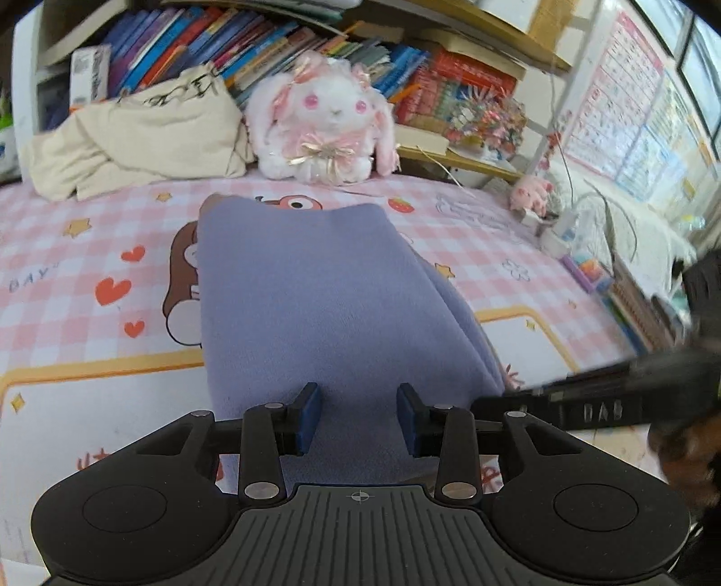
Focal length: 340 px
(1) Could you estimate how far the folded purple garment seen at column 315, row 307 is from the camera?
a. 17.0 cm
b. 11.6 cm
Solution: a. 17.0 cm
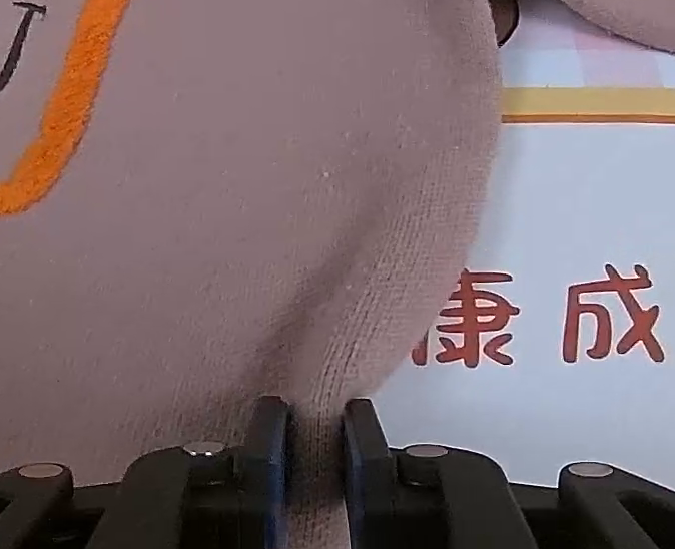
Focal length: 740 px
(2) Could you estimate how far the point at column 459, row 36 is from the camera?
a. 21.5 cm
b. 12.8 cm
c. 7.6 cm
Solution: a. 21.5 cm
